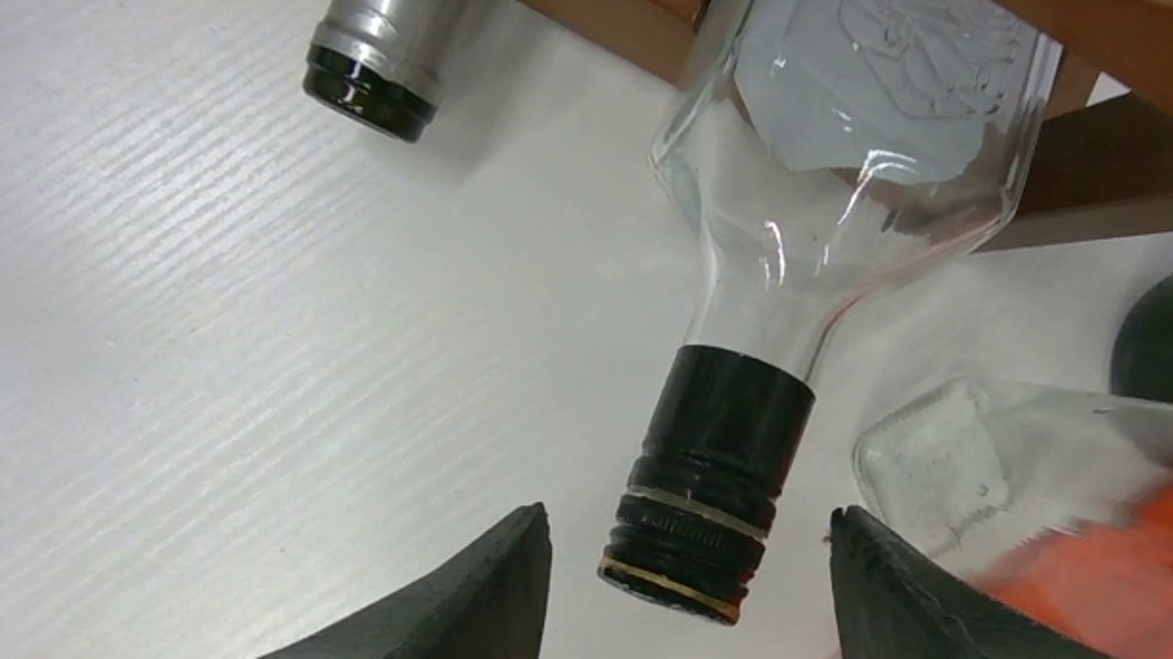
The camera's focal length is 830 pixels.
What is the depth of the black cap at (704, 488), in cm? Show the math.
True size ≈ 4.8 cm
Edges: (665, 606), (748, 357)
Size in pixels = √((748 − 665)² + (606 − 357)²) = 262 px
Distance from the camera = focal length × true size / size in pixels = 830 × 4.8 / 262 = 15.2 cm
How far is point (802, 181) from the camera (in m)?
0.153
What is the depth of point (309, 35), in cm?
20.9
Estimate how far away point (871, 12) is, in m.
0.149
